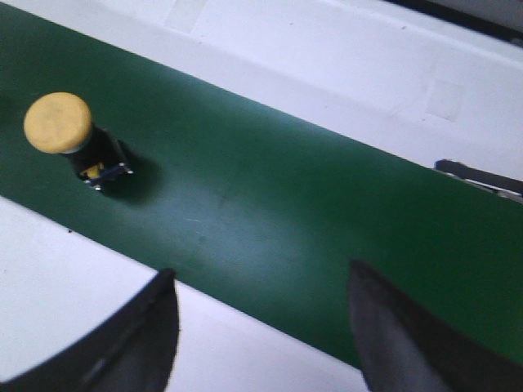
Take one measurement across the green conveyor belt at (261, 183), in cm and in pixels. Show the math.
Real span ≈ 14.5 cm
Endpoints: (217, 297), (288, 115)
Span in pixels = √((288 - 217)² + (297 - 115)²) = 195 px
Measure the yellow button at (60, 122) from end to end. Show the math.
Real span ≈ 3.7 cm
Endpoints: (24, 122), (91, 122)
Span in pixels = 91 - 24 = 67 px
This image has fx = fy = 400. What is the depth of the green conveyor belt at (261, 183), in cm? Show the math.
Distance = focal length × real span / span in pixels = 400 × 14.5 / 195 = 29.7 cm
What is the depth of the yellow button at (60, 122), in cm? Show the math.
Distance = focal length × real span / span in pixels = 400 × 3.7 / 67 = 22.1 cm
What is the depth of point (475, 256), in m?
0.28
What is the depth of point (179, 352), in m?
0.33
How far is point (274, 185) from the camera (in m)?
0.29
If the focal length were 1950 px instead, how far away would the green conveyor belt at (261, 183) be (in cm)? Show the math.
Distance = focal length × real span / span in pixels = 1950 × 14.5 / 195 = 145.0 cm
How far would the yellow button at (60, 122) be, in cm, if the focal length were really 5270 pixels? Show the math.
Distance = focal length × real span / span in pixels = 5270 × 3.7 / 67 = 291.0 cm
